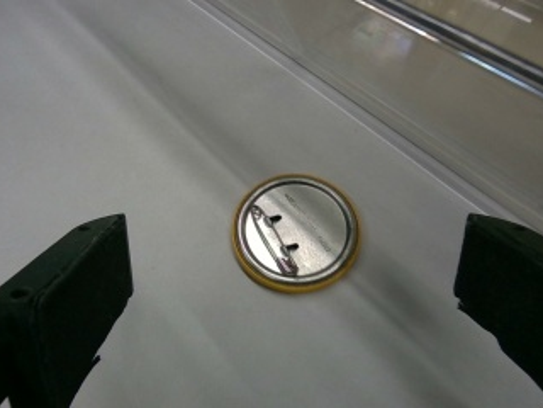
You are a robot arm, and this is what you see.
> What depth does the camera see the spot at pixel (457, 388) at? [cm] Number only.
10.4
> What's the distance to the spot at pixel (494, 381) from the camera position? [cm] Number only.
10.5
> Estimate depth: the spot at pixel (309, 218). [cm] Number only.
13.1
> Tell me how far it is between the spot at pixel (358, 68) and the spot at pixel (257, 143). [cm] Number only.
5.8
